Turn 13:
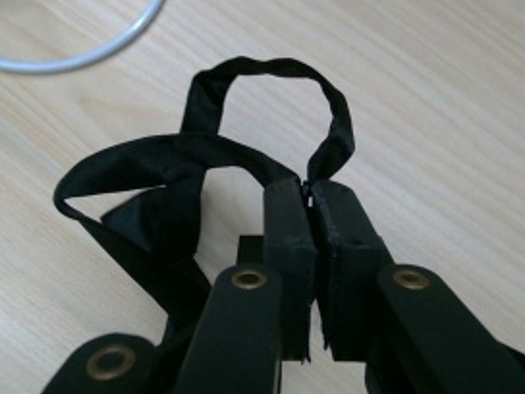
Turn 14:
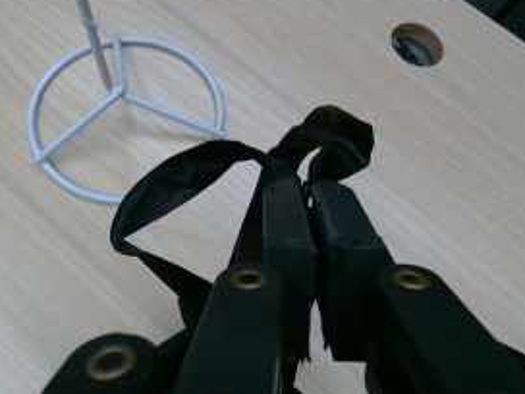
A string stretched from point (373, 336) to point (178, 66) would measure 292 mm.
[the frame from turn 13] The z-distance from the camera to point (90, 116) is 211 mm.
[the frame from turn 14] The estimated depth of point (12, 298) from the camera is 249 mm.
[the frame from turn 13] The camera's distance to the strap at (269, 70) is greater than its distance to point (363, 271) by 150 mm.
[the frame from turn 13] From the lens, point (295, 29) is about 235 mm away.
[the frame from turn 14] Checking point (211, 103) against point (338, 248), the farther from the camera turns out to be point (211, 103).
